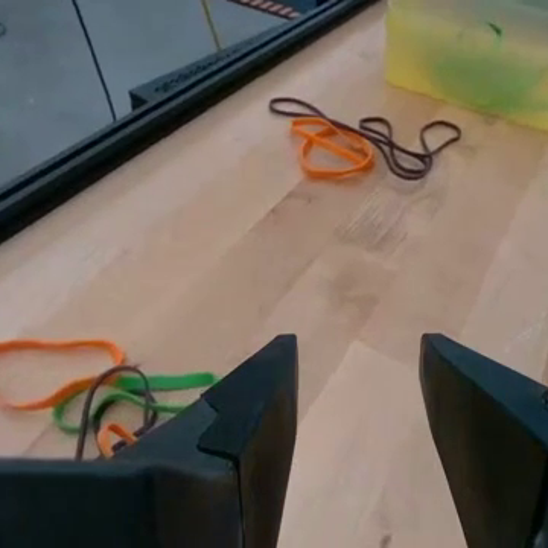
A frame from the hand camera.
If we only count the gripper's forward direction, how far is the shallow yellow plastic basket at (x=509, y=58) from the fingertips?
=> About 341 mm.
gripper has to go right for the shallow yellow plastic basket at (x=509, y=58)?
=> Yes.
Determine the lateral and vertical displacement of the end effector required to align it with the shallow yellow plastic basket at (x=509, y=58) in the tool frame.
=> Right: 147 mm; up: 88 mm.
